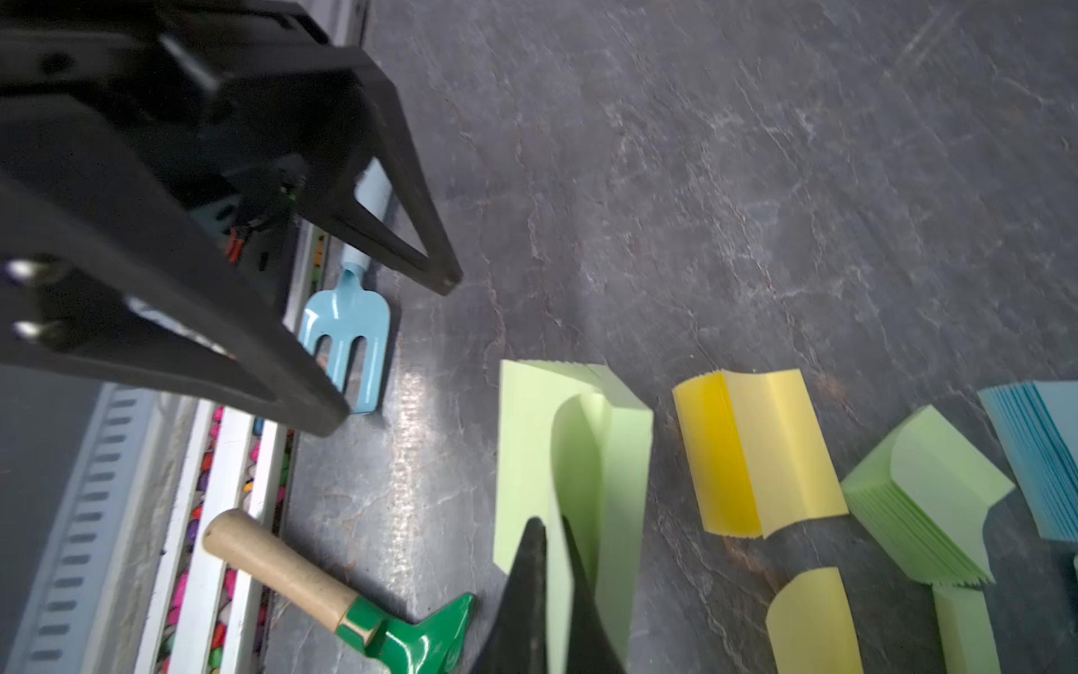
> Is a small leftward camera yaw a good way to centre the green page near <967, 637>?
No
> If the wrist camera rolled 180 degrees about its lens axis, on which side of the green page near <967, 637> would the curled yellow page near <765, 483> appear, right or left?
Right
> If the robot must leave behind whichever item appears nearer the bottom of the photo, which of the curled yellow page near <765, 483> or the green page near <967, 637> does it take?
The curled yellow page
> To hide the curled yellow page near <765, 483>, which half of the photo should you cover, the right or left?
Right
